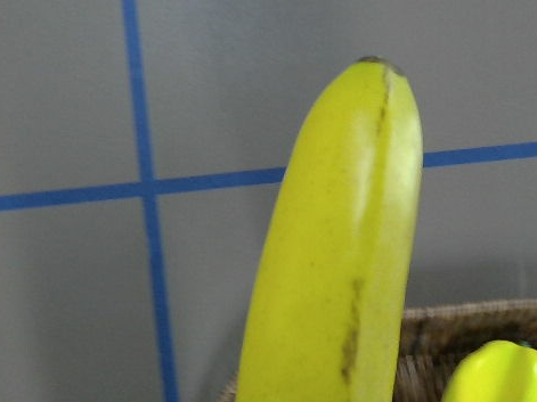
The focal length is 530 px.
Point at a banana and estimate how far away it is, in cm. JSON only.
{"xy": [323, 322], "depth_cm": 12.8}
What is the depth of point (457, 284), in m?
0.353
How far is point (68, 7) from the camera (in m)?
0.367
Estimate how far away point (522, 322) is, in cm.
31.4
